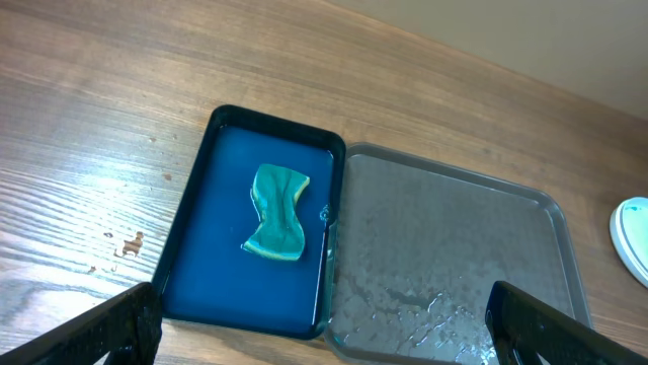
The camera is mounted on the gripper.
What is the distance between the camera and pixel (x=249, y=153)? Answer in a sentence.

Pixel (x=249, y=153) sits about 456 mm away.

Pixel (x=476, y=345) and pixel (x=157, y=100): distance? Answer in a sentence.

It comes to 543 mm.

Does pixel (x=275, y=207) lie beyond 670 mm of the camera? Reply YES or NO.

NO.

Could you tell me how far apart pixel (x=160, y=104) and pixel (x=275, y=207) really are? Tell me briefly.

Approximately 226 mm.

